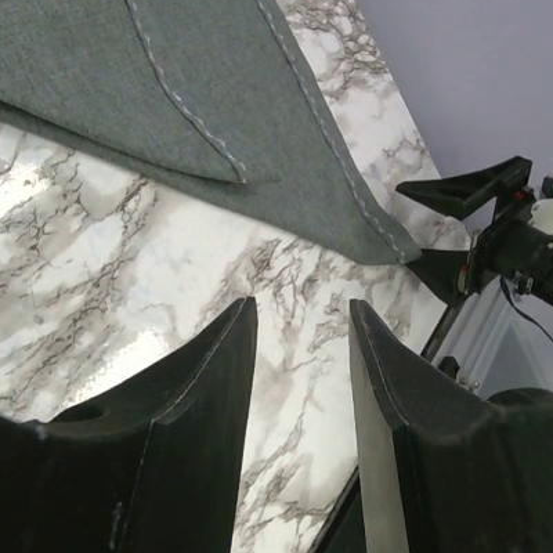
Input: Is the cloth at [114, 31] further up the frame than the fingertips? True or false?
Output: True
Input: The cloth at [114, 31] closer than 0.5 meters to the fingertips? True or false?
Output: True
